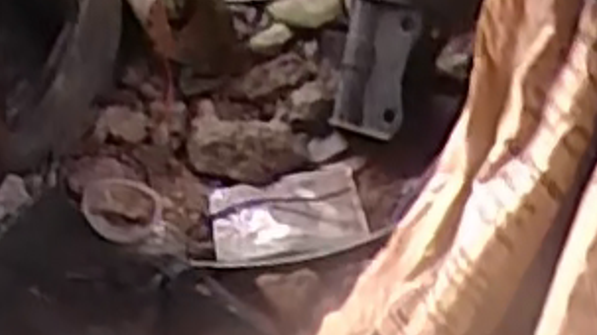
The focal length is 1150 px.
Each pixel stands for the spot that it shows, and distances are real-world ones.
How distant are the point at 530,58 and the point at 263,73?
0.645 meters

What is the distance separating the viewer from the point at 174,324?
36.54 inches

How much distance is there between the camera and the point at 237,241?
38.98 inches

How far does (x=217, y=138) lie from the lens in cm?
107.7

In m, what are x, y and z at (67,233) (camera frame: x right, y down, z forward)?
(-0.198, 0.057, 0.989)

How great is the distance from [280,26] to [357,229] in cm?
27.6

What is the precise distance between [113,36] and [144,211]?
0.228 m

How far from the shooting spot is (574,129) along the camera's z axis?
479 millimetres

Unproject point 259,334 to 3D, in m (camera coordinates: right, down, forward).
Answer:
(-0.032, 0.137, 0.945)

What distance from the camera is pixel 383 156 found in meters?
1.036

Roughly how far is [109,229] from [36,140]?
0.369ft

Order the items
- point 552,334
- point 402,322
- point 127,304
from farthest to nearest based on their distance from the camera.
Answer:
point 127,304
point 402,322
point 552,334

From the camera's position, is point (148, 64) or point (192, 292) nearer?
point (192, 292)

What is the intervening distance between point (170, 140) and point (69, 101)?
0.399ft

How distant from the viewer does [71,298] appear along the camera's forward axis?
945mm

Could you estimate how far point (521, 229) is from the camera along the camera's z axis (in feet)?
1.590

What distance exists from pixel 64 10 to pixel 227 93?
205 millimetres

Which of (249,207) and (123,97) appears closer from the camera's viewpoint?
(249,207)

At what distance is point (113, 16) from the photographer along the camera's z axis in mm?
1148

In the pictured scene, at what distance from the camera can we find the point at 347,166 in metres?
1.038

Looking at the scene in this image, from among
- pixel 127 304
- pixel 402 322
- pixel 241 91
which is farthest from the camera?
pixel 241 91

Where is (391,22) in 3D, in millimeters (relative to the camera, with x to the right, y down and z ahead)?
(81, -126, 1013)

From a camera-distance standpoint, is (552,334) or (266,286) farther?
(266,286)
